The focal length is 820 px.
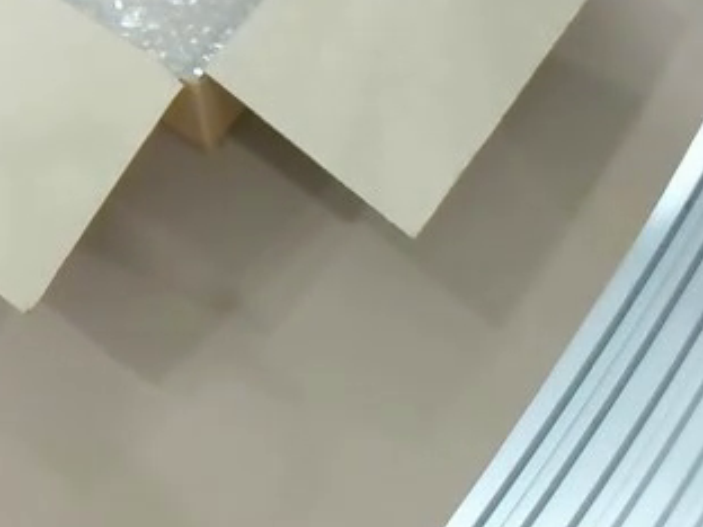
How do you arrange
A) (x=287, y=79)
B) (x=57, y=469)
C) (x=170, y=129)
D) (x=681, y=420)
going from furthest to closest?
(x=681, y=420), (x=170, y=129), (x=57, y=469), (x=287, y=79)

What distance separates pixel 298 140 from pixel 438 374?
15.8cm

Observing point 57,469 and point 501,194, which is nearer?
point 57,469

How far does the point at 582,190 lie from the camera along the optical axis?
465 millimetres

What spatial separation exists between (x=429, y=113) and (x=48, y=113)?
0.173m

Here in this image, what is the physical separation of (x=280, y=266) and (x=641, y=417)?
322 millimetres

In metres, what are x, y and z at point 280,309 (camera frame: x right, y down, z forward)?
(-0.038, 0.025, 0.437)

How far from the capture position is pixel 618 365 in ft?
1.967

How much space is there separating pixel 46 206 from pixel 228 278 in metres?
0.117

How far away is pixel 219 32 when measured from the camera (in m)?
0.456

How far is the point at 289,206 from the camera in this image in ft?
1.473

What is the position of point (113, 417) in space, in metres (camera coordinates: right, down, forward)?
(-0.127, 0.081, 0.419)

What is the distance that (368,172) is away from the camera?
1.178 feet

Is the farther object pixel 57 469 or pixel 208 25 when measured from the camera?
pixel 208 25

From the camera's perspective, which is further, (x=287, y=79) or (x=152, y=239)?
(x=152, y=239)

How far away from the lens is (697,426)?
0.597 meters

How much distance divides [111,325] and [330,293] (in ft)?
0.393

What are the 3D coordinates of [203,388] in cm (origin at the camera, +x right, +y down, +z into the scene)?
(-7.8, 6.6, 42.6)

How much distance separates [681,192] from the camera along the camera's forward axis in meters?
0.635

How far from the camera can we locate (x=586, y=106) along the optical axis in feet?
1.562

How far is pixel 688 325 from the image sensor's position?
613mm

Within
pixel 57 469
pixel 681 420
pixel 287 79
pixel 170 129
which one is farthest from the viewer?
pixel 681 420

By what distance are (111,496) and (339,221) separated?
194 millimetres
